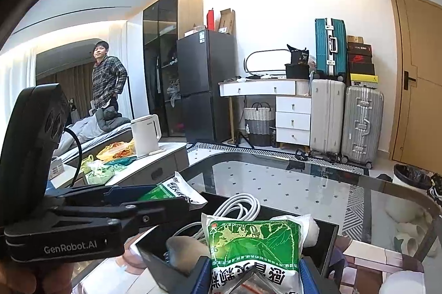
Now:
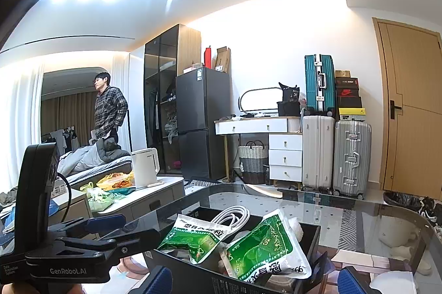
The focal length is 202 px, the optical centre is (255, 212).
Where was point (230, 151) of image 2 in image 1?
[235, 112]
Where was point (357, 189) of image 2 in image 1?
[366, 157]
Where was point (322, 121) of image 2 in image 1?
[332, 85]
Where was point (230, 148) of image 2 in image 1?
[235, 109]
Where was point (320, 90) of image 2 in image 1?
[330, 54]
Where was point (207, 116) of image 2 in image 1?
[211, 78]
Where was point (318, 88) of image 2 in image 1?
[328, 52]
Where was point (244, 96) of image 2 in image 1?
[250, 57]
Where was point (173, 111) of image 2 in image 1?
[175, 74]
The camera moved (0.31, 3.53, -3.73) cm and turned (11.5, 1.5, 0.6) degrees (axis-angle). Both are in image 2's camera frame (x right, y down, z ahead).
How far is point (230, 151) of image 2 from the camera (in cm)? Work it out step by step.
In image 1: (235, 112)
Lens distortion: too large to triangulate
Depth ≈ 244.9 cm
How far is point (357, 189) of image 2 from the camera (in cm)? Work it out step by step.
In image 1: (366, 157)
Lens distortion: too large to triangulate
Depth ≈ 173.0 cm
